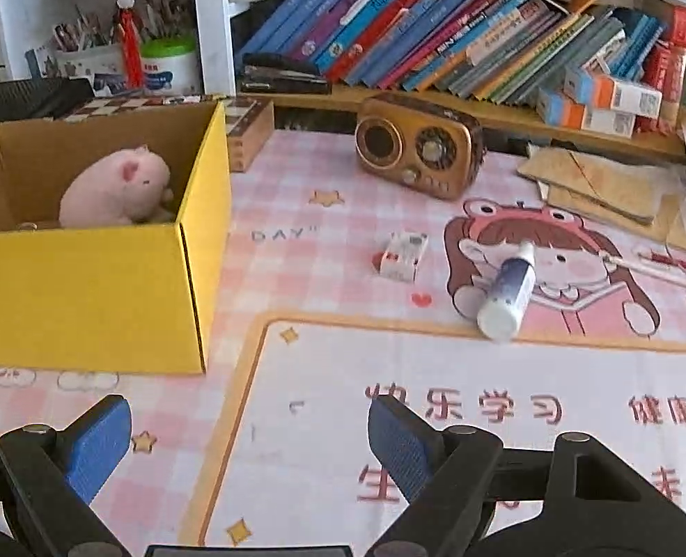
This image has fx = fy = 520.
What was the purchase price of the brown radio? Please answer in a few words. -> The photo cannot show that.
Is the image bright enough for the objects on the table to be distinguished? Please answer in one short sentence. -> Yes, the scene is lit well enough to distinguish the objects on the table.
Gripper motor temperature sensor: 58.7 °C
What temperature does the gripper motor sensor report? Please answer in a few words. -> 58.7 °C
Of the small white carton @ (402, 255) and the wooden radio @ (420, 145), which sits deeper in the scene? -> The wooden radio
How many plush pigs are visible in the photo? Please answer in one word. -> One
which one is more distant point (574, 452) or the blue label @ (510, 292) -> The blue label @ (510, 292)
